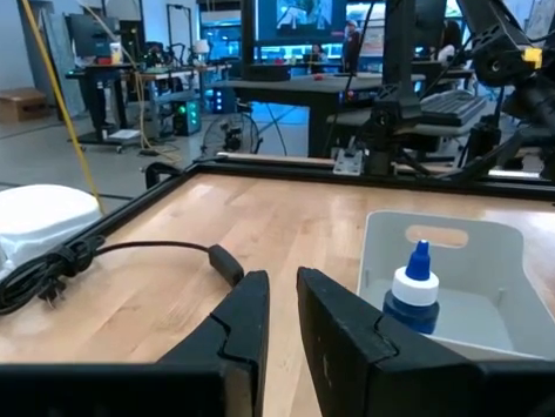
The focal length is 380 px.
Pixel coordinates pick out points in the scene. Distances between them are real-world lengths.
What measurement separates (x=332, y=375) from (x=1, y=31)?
20.200 ft

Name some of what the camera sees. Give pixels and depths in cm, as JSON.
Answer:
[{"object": "blue-capped bottle", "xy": [412, 295], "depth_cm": 25.8}, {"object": "tray", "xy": [476, 250], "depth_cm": 39.7}]

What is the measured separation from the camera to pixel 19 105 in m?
4.66

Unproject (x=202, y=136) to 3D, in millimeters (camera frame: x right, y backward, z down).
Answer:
(-846, -4193, -797)

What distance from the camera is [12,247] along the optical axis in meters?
1.01

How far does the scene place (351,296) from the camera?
0.09 metres

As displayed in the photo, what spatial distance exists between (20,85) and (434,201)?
593.7 cm

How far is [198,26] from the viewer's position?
15.117 feet

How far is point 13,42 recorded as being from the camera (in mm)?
4728

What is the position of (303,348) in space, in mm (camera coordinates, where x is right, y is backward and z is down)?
(22, -334, 122)

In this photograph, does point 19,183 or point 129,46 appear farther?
point 129,46

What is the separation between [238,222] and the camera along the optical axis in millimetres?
569

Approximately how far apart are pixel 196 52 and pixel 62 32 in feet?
4.65

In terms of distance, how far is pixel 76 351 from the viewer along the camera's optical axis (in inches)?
12.38

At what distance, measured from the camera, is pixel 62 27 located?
375.9 cm

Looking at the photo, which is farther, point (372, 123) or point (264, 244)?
point (372, 123)

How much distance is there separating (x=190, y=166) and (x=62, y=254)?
0.41 metres
